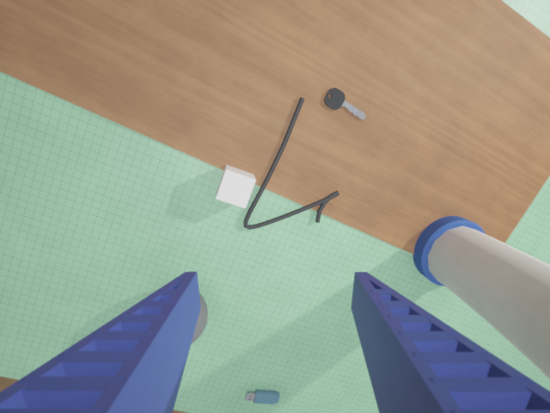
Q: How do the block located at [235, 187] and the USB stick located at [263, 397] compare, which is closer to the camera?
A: The block
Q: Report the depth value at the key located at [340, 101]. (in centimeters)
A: 32.8 cm
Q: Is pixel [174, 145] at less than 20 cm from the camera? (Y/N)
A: N
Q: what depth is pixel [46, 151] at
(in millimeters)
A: 303 mm
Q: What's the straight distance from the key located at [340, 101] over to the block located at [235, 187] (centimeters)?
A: 14.3 cm
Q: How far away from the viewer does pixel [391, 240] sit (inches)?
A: 15.2 in
